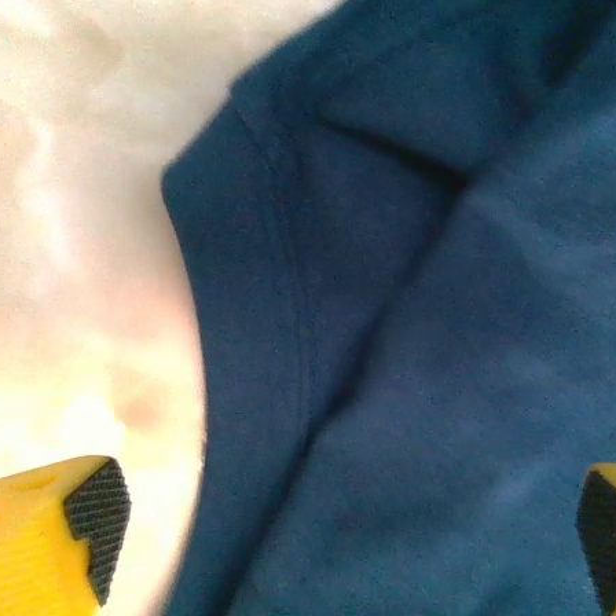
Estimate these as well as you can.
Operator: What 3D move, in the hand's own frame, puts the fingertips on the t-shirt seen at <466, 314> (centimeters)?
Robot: The move is 2.7 cm to the right, 1.1 cm up and 4.3 cm forward.
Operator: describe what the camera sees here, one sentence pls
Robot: A close-up of a dark blue garment with a stitched band along its edge, lying on a pale surface, with yellow and black gripper fingertips at the lower left and right edges.
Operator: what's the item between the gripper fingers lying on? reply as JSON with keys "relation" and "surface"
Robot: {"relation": "on", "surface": "pale, glossy-looking surface"}
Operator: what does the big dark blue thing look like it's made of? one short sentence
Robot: It looks like soft knit fabric.
